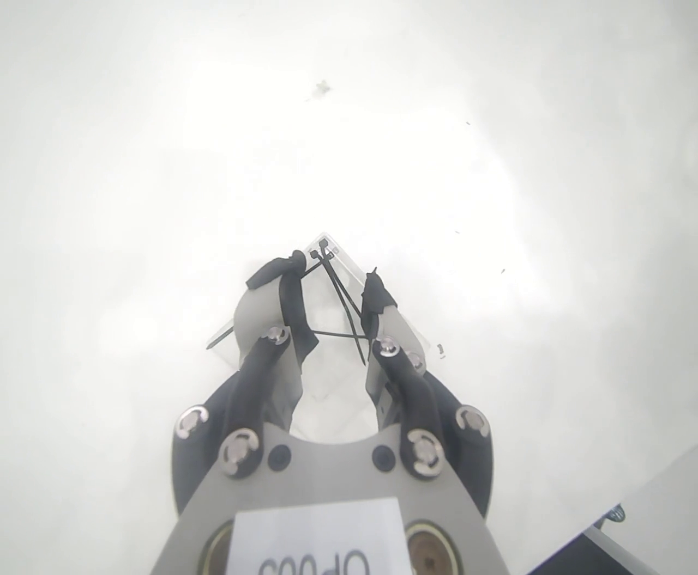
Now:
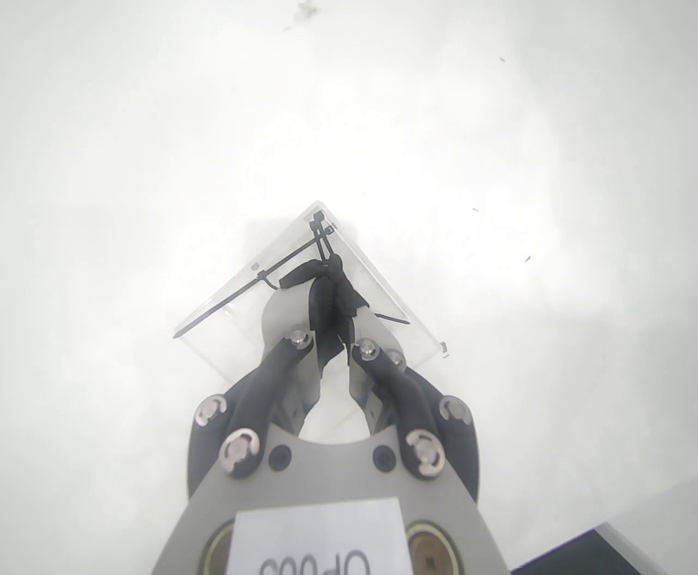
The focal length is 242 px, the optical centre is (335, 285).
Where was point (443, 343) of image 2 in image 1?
[439, 345]
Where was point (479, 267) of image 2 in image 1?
[464, 278]
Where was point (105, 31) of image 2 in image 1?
[165, 99]
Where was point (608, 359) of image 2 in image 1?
[579, 355]
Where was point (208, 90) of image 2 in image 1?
[244, 142]
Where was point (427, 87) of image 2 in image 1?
[413, 142]
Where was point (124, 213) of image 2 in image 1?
[165, 237]
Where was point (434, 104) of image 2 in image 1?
[419, 154]
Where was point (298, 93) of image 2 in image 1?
[314, 145]
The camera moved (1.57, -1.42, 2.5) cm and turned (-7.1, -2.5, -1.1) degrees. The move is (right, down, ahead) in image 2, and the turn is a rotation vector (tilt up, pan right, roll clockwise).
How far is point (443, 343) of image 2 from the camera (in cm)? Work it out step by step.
Same point in image 1: (439, 345)
Lens distortion: small
Corrected for the turn = (439, 345) rotated by (7.1, 2.5, 1.1) degrees = (448, 317)
Shift in y = 317 - 343 = -26 px
Pixels from centre = 317 - 285 = 32 px
Depth = (focal length * move down - pixels from centre * move ahead) / shift = (242 * (-1.42) - 32 * 2.5) / (-26) = (-343.64 - 80) / (-26) = -423.64 / (-26) = 16.3 cm
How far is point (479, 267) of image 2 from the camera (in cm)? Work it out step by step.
Same point in image 1: (464, 278)
Lens distortion: small
Corrected for the turn = (464, 278) rotated by (7.1, 2.5, 1.1) degrees = (480, 250)
Shift in y = 250 - 267 = -17 px
Pixels from centre = 250 - 285 = -35 px
Depth = (focal length * move down - pixels from centre * move ahead) / shift = (242 * (-1.42) - (-35) * 2.5) / (-17) = (-343.64 - (-87.5)) / (-17) = -256.14 / (-17) = 15.1 cm
